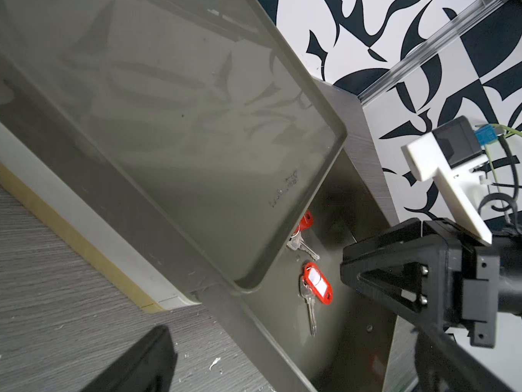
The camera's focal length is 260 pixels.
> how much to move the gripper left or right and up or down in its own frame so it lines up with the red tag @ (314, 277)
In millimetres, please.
25 to the right, then 99 down
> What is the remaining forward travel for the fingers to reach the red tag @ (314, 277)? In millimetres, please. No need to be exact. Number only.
134
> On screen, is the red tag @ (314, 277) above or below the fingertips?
above
